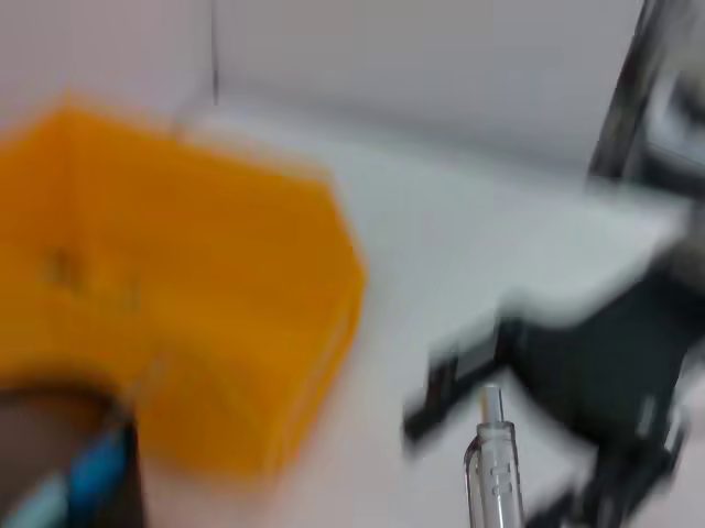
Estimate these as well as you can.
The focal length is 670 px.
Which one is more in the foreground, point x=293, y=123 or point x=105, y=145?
Going with point x=105, y=145.
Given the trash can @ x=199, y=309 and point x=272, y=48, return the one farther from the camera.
Point x=272, y=48 is further.
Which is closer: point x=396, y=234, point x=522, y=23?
That would be point x=396, y=234.
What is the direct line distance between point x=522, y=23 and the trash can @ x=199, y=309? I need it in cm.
Around 38.8cm.
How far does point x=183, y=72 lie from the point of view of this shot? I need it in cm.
Close to 63.7cm.
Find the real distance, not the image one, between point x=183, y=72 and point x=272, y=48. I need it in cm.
My estimate is 10.4cm.
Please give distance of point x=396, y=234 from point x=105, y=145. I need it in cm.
It's about 21.8cm.
